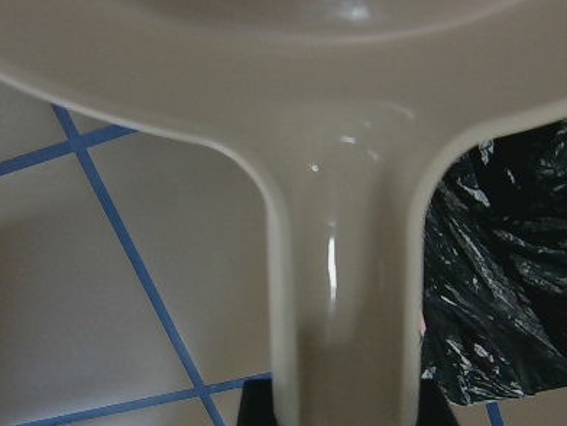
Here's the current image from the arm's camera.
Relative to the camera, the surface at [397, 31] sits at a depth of 0.206 meters.
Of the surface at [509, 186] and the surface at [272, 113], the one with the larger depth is the surface at [509, 186].
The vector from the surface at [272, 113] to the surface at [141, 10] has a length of 0.055 meters.
